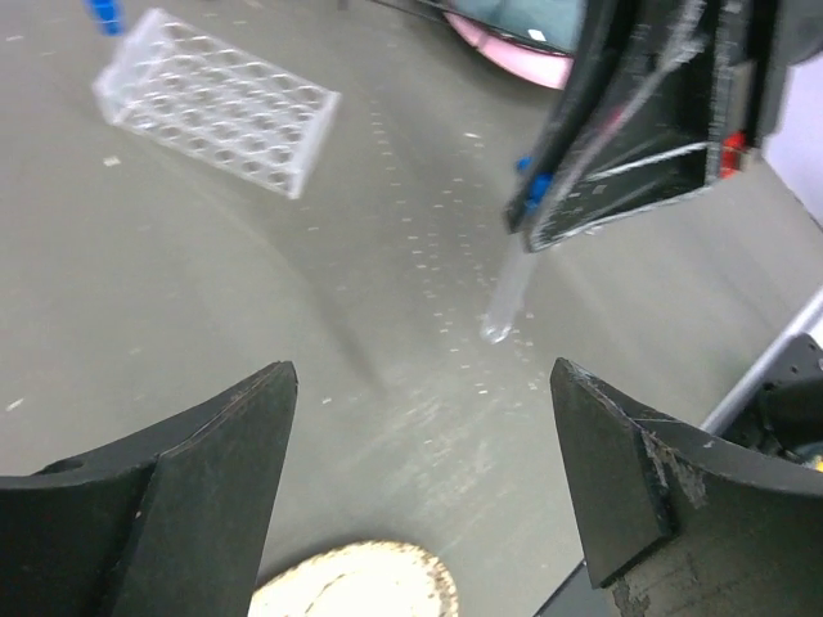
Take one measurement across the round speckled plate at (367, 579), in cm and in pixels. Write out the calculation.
Physical size ≈ 10.2 cm
Opposite edges: (274, 579), (452, 579)
Apparent size = 452 - 274 = 178 px
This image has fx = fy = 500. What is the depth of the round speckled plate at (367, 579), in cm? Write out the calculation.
Depth = focal length × physical size / apparent size = 500 × 10.2 / 178 = 28.7 cm
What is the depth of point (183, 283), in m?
0.32
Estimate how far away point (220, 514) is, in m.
0.10
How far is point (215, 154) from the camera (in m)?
0.35
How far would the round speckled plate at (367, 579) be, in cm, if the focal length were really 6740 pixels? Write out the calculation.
Depth = focal length × physical size / apparent size = 6740 × 10.2 / 178 = 386.2 cm
